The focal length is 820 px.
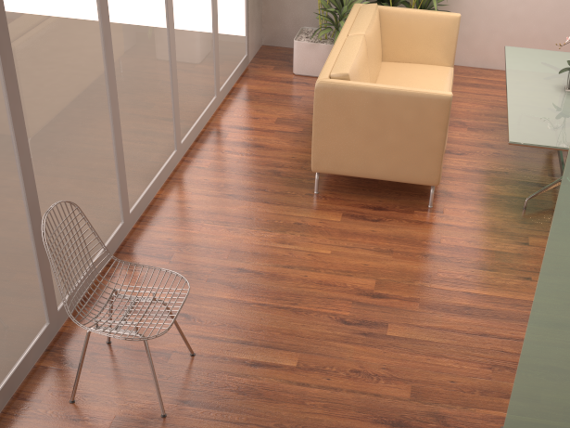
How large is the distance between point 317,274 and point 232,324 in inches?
26.7

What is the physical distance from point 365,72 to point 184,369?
8.60ft

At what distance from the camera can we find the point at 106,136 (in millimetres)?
4620

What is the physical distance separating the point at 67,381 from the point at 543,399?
87.9 inches

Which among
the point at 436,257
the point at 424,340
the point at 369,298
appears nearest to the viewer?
the point at 424,340

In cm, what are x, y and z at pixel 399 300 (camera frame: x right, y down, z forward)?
(64, 49, 456)

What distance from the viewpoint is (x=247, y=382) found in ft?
13.0

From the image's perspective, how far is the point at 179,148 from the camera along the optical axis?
19.4 ft

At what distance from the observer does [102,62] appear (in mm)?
4475

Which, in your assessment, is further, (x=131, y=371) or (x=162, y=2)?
(x=162, y=2)

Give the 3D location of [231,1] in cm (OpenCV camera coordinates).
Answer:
(-43, -172, 688)

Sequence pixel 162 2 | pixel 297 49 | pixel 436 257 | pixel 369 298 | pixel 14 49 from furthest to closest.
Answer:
pixel 297 49 > pixel 162 2 > pixel 436 257 > pixel 369 298 > pixel 14 49

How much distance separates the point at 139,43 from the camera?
4972mm

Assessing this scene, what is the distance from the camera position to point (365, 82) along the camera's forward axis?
18.6 ft

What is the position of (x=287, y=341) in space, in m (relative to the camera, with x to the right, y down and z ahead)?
(0.01, 0.66, 4.23)

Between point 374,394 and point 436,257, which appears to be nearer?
point 374,394

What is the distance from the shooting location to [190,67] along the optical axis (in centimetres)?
599

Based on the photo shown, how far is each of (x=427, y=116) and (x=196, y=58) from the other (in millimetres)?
1870

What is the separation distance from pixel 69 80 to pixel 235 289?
1408 millimetres

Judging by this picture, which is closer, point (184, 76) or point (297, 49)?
point (184, 76)

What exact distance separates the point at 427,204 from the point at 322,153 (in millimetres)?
796

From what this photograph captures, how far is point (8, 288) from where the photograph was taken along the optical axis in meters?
3.71

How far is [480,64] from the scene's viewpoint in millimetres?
7847
